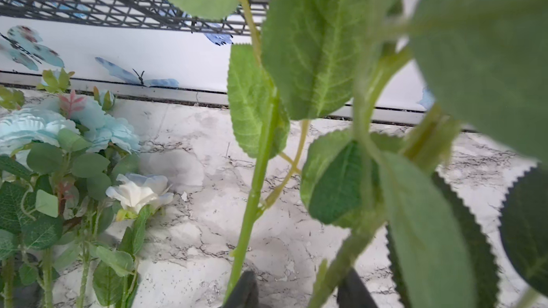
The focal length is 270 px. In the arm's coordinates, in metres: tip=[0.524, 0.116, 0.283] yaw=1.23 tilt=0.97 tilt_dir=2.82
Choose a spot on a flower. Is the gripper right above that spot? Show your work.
Flower: pixel (141, 191)
Where the gripper would land: (298, 290)
Gap right in the image: about -0.201 m
Gap up in the image: about 0.101 m
Image right, in the arm's axes = (cos(yaw), sin(yaw)) = (cos(1.23), sin(1.23)) = (0.334, 0.942)
Image up, in the arm's axes = (-sin(yaw), cos(yaw)) = (-0.942, 0.334)
Move = gap right * image right + gap up * image up = -0.201 * (0.334, 0.942) + 0.101 * (-0.942, 0.334) = (-0.162, -0.156) m
Target = tip + move = (0.524, 0.116) + (-0.162, -0.156) = (0.362, -0.040) m
Distance to move = sqrt((-0.162)^2 + (-0.156)^2) = 0.225 m
Lined up (within 0.02 m)? 0.225 >= 0.02, so no
